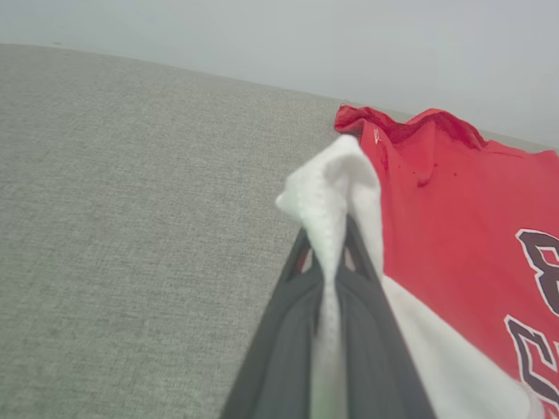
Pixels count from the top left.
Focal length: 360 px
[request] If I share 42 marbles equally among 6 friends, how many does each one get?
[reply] Each friend gets 7 marbles.
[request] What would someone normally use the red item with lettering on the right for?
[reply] It is normally worn as clothing on the upper body.
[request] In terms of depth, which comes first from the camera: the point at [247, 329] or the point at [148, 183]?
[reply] The point at [247, 329] is closer.
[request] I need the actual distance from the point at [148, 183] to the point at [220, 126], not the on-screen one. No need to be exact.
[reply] I get 9 cm.
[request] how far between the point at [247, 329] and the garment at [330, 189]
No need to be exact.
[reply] ~11 cm
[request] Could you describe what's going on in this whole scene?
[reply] A dark gripper reaches in from the bottom of the view, with a white piece of cloth at its tips. Behind it, a red garment with dark, white-edged lettering lies on a grey textured surface, and a pale area runs along the top.
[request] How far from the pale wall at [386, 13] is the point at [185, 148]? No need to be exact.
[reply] Estimated: 39 cm.
